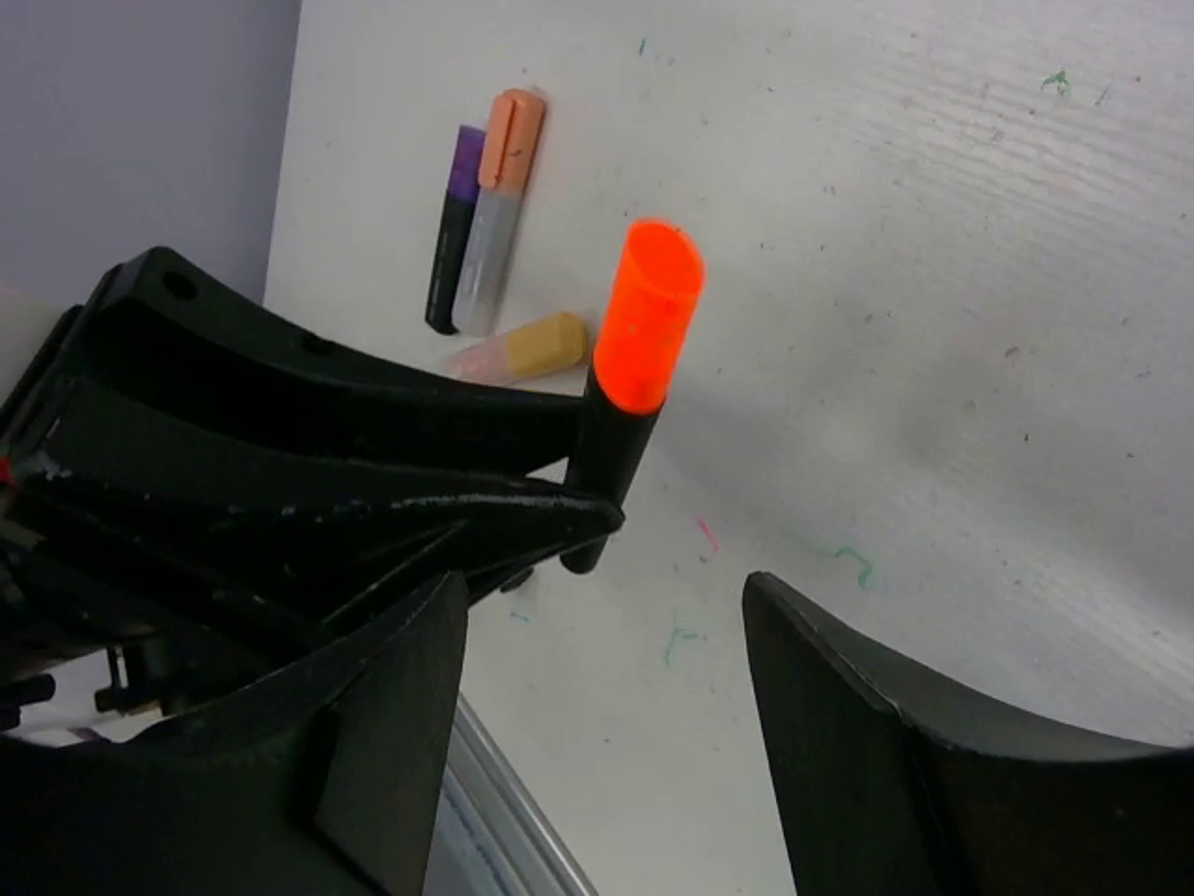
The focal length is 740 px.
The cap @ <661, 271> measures 17 mm across.
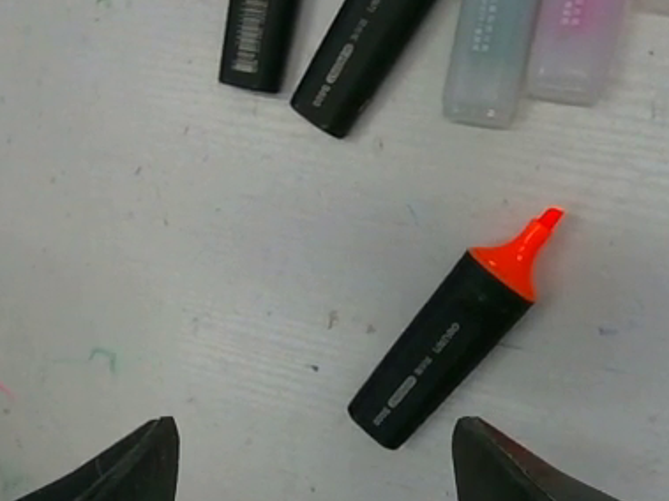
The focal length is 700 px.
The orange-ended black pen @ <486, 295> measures 26 mm across.
